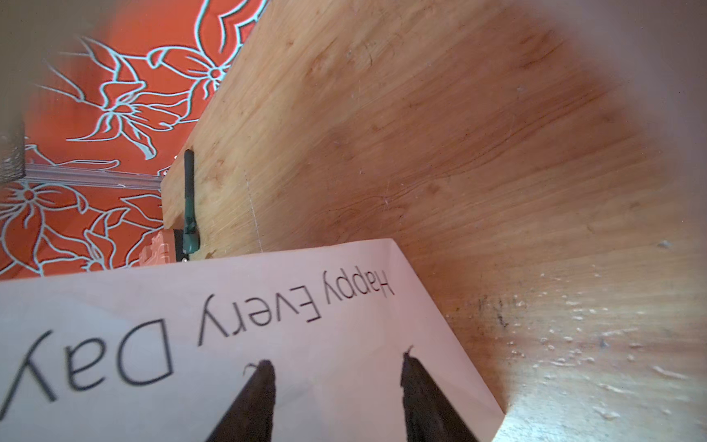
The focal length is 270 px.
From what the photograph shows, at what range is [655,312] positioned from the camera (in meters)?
0.147

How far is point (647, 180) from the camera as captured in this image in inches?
5.84

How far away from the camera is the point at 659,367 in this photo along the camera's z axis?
146 mm

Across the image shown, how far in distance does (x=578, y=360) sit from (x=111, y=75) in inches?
29.42

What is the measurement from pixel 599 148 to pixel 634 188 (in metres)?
0.026

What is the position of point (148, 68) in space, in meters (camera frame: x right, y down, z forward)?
(-0.389, -0.268, 0.493)

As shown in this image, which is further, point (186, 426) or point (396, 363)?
point (396, 363)

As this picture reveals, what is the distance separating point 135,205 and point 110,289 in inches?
36.61

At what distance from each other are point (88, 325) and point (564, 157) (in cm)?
24.3

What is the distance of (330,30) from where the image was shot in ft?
1.011

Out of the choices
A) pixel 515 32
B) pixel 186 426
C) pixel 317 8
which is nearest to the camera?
pixel 186 426

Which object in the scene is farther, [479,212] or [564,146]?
[479,212]

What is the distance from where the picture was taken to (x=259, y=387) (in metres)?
0.078

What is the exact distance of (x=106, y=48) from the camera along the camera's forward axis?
1.446 ft

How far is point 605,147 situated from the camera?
15.9 centimetres

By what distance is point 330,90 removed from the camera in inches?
12.13

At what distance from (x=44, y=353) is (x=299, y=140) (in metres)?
0.300

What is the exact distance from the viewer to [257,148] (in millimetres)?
419

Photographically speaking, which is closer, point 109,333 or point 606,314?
point 109,333

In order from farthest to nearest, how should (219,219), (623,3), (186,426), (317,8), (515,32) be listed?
(219,219)
(317,8)
(515,32)
(623,3)
(186,426)

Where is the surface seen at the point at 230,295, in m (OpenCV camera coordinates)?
(-0.058, 0.032, 0.125)

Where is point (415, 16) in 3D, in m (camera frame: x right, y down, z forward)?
(0.052, -0.164, 0.236)

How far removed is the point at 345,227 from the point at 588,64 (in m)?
0.213
